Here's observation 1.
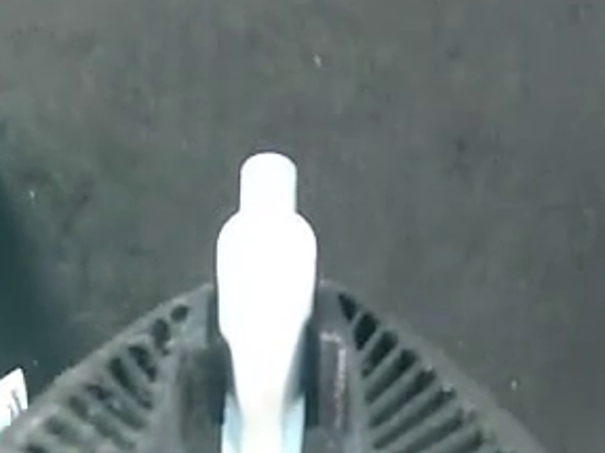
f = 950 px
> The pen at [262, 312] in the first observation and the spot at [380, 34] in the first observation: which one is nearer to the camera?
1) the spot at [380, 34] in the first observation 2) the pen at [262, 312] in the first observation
2
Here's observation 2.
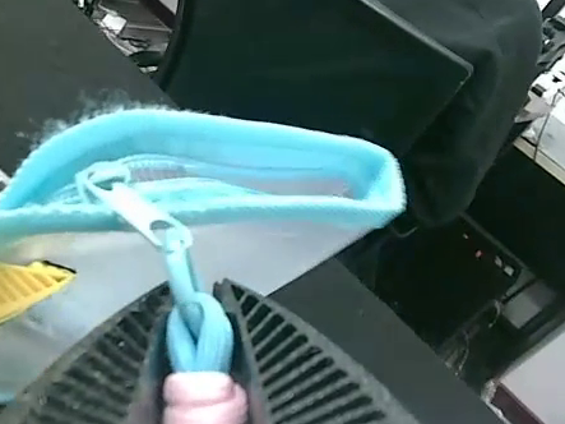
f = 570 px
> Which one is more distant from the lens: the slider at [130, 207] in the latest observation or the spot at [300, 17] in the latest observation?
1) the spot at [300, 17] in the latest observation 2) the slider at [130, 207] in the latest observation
1
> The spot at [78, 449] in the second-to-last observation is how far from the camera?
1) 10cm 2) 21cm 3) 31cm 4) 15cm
1
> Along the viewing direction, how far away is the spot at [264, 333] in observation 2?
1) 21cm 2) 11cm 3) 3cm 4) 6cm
2
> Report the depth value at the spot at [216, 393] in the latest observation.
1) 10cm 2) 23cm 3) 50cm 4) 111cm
1
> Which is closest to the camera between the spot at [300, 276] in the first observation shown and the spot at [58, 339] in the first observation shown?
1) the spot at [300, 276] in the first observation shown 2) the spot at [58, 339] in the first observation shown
1
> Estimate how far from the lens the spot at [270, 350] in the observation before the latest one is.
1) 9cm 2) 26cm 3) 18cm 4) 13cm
4
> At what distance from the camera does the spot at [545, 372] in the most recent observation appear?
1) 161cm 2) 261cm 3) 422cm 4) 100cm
1
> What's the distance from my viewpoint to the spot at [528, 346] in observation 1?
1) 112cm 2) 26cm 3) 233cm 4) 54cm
2
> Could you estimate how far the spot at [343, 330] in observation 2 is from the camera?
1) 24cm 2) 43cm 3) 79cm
2
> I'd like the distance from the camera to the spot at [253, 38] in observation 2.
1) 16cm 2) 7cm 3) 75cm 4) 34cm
3
